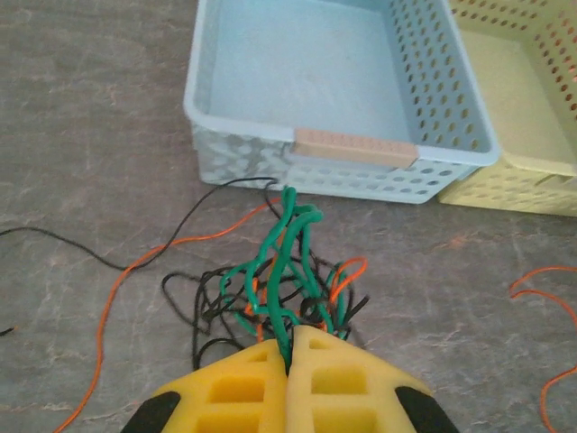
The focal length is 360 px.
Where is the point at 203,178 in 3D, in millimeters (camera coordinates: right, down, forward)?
(-61, -29, 266)

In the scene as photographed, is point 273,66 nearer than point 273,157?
No

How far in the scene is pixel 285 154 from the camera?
0.229 meters

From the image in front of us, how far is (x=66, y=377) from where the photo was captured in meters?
0.200

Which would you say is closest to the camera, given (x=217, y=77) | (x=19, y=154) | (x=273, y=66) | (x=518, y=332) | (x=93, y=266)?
(x=93, y=266)

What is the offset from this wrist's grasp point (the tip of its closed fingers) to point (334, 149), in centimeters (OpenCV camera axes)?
(2.9, -7.5, 11.7)

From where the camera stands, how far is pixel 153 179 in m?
0.268

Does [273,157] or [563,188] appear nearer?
[273,157]

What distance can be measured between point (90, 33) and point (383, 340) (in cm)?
36.0

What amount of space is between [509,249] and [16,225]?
0.387 m

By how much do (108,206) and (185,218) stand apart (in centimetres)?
5.4

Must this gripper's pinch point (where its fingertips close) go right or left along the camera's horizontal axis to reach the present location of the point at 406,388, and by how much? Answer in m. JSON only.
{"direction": "right", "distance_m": 0.021}

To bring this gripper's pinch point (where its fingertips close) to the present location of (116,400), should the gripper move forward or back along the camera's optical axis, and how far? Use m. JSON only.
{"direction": "forward", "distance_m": 0.107}

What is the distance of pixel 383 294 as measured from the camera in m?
0.267

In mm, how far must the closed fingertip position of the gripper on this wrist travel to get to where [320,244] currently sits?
183

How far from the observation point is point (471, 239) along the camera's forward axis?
308 mm

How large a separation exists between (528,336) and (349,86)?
0.272 metres

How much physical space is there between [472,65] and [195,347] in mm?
436

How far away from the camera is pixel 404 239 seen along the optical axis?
294 millimetres

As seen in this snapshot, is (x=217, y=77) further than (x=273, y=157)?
Yes

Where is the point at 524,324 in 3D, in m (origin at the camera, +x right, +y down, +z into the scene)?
(0.193, 0.086, 0.282)

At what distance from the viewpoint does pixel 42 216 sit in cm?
23.7

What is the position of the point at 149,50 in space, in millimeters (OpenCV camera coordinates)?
(-125, -155, 326)

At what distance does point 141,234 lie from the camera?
0.247 m

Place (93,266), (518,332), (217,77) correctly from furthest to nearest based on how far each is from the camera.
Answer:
(217,77)
(518,332)
(93,266)

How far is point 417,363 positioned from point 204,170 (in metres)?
0.205

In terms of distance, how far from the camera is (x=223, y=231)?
10.29 inches
